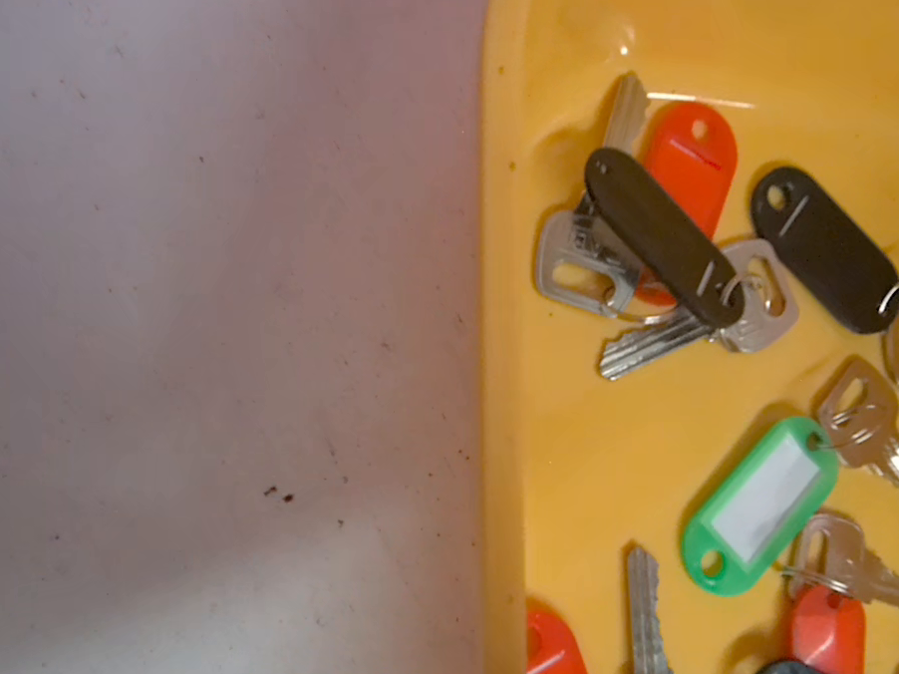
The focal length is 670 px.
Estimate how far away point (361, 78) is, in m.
0.149
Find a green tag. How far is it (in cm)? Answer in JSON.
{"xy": [762, 505], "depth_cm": 16.6}
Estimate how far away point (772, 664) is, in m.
0.164
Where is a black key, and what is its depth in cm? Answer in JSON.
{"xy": [822, 243], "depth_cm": 17.1}
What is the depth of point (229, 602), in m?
0.139
